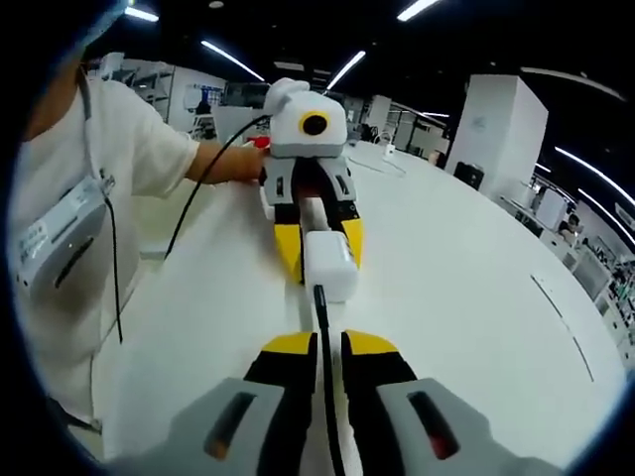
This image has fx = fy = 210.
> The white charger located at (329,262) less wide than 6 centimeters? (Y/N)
Y
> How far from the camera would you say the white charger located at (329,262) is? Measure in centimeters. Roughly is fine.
The depth is 14 centimeters.
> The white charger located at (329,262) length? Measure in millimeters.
It's about 55 millimeters long.
